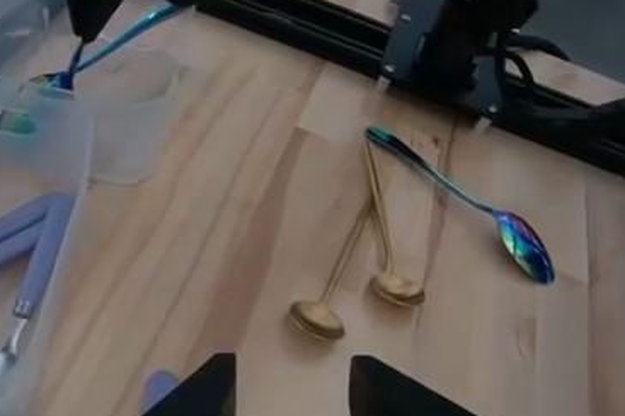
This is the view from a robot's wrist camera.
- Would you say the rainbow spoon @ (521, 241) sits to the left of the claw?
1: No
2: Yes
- 1
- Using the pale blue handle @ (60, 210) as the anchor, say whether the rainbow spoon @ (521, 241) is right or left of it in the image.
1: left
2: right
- 2
